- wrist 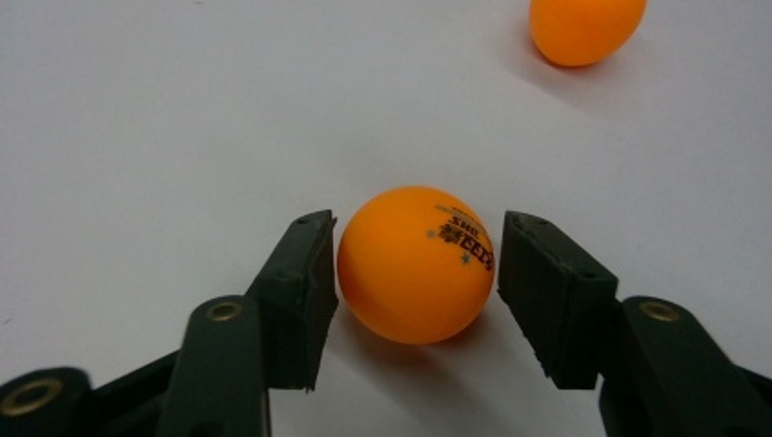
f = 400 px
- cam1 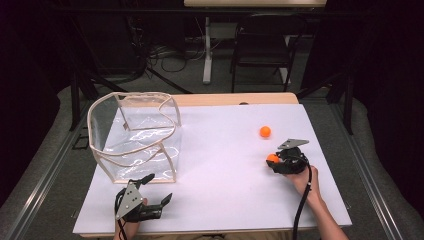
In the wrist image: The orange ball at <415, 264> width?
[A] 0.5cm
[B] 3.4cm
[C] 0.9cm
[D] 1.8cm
[B] 3.4cm
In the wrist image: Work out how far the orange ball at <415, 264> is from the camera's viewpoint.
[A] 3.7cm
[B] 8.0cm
[B] 8.0cm
